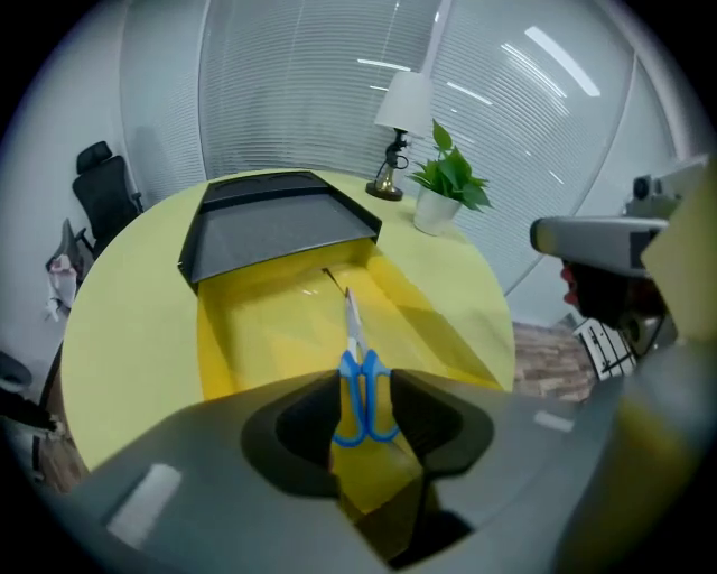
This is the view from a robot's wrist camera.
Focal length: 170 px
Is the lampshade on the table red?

No, it is white.

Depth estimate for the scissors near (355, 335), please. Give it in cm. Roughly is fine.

Around 16 centimetres.

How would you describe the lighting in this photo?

The room is brightly and fairly evenly lit.

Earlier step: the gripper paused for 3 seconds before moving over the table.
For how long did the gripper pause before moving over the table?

The gripper paused for 3 seconds.

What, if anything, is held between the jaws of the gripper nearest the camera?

The gripper is holding a pair of scissors with blue handles.

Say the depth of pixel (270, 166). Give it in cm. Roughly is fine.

Around 68 centimetres.

